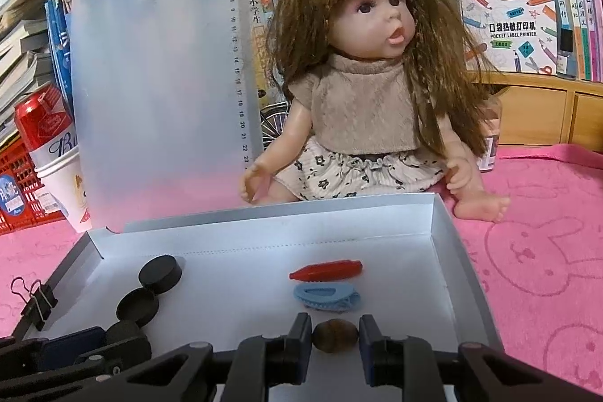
In which direction, right or left, would the white shallow box at (418, 285) travel across the frame if it were brought toward the middle? Answer: left
To crop the brown nut at (337, 335) out of the photo while keeping the doll, which edge should you trim from: top or bottom? Answer: bottom
If pixels are streamed from the bottom row upward, does the blue clip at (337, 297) arrive before the doll? Answer: yes
